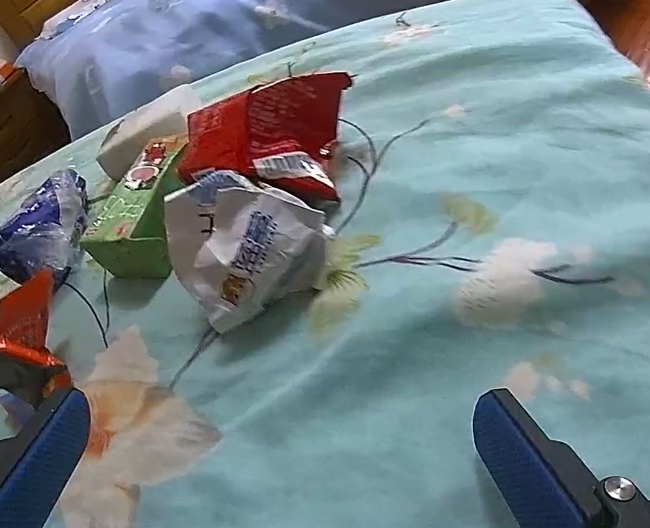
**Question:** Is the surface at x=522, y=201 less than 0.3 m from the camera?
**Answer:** yep

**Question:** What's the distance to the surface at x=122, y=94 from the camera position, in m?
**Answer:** 0.454 m

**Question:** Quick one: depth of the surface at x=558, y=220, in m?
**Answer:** 0.151 m

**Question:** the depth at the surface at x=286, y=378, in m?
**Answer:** 0.157 m

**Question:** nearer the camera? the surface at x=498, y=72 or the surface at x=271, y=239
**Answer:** the surface at x=271, y=239

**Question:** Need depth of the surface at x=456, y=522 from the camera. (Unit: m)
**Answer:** 0.106 m

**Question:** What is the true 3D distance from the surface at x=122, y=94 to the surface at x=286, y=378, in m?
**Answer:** 0.426 m

